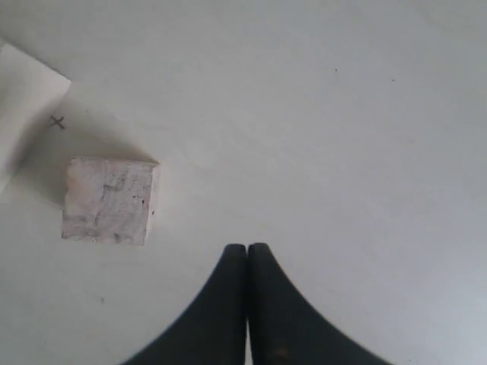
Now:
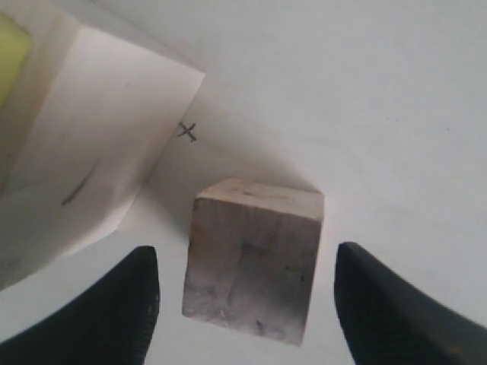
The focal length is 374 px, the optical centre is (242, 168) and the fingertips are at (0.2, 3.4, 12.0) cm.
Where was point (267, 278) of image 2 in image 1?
[121, 205]
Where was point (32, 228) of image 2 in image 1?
out of view
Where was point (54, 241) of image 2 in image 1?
out of view
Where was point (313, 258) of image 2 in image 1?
[149, 188]
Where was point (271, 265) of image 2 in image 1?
[123, 196]
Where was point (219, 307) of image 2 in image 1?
[88, 228]
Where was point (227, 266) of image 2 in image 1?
[93, 201]
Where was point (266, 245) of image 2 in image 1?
[119, 184]
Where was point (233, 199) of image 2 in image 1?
[96, 158]
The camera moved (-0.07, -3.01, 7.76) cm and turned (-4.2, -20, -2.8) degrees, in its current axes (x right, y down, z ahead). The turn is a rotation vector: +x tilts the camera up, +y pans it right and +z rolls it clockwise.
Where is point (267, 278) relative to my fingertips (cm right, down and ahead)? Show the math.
In image 1: (121, 205)
Lens distortion: small
Corrected for the turn = (121, 205) rotated by (4.2, 20, 2.8) degrees = (255, 174)
Shift in y = 174 - 278 = -104 px
Pixels from centre = 174 - 168 = 6 px
Depth = (focal length * move down - pixels from centre * move ahead) / shift = (374 * (-3.01) - 6 * 7.76) / (-104) = (-1125.74 - 46.56) / (-104) = -1172.3 / (-104) = 11.3 cm
Right of the camera = (x - centre x) * depth / focal length = (267 - 242) * 11.3 / 374 = 0.8 cm
Down from the camera = (y - centre y) * depth / focal length = (278 - 168) * 11.3 / 374 = 3.3 cm
Offset = (right, down, depth) - fingertips = (0.8, 3.3, 11.3) - (0.2, 3.4, 12.0) = (0.6, -0.1, -0.7) cm
Is that point where the fingertips would close? yes
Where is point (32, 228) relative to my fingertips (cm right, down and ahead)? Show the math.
In image 1: out of view, so can't triangulate
Depth: about 10.5 cm
Right of the camera = (x - centre x) * depth / focal length = (32 - 242) * 10.5 / 374 = -5.9 cm
Down from the camera = (y - centre y) * depth / focal length = (228 - 168) * 10.5 / 374 = 1.7 cm
Offset = (right, down, depth) - fingertips = (-5.9, 1.7, 10.5) - (0.2, 3.4, 12.0) = (-6.1, -1.7, -1.5) cm
Is that point where the fingertips would close? no
